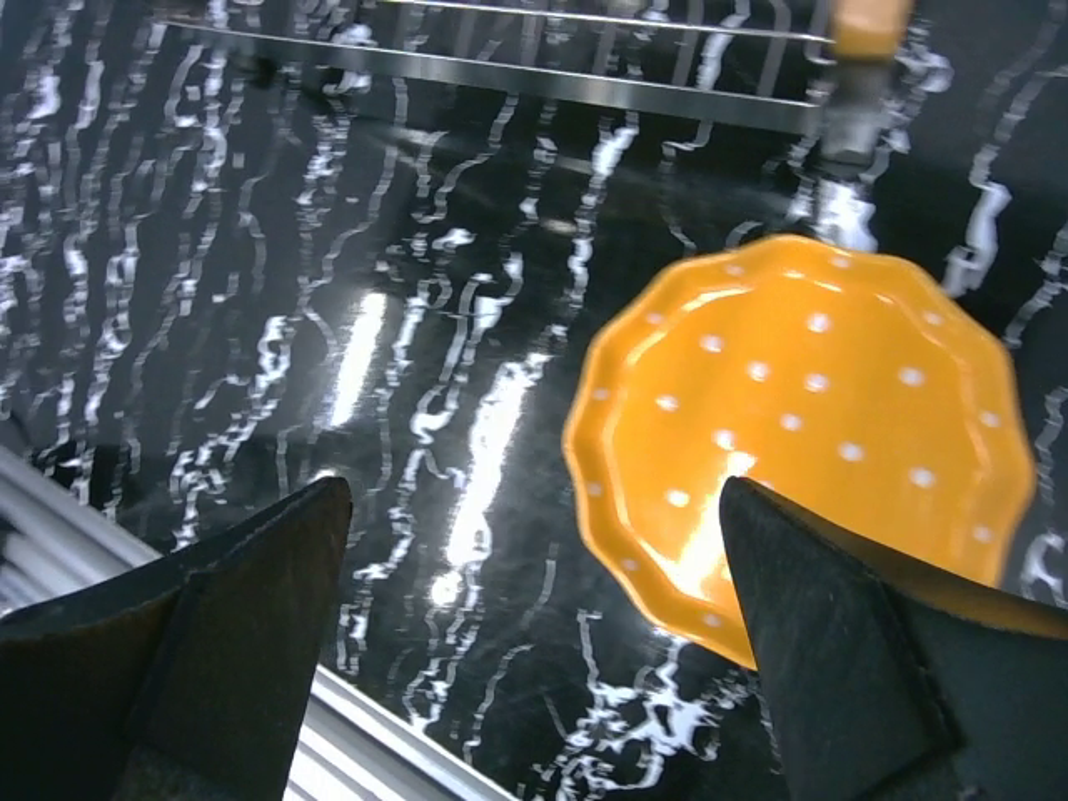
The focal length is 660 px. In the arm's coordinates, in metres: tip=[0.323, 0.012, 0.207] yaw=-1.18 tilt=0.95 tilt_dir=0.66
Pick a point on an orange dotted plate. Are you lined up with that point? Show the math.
Orange dotted plate: pixel (810, 367)
Where the gripper would land if lowered vertically: (673, 454)
Offset right in the picture ≈ 0.064 m
Offset up in the picture ≈ 0.040 m
Picture right, in the arm's axes = (cos(yaw), sin(yaw)) = (cos(-1.18), sin(-1.18)) = (0.381, -0.925)
Picture up, in the arm's axes = (-sin(yaw), cos(yaw)) = (0.925, 0.381)
Move = offset right × picture right + offset up × picture up = 0.064 × (0.381, -0.925) + 0.040 × (0.925, 0.381) = (0.061, -0.044) m
New position = tip + move = (0.323, 0.012) + (0.061, -0.044) = (0.384, -0.032) m
Length of the move = √(0.061² + (-0.044)²) = 0.075 m
Lined up (within 0.02 m)? 0.075 ≥ 0.02, so no
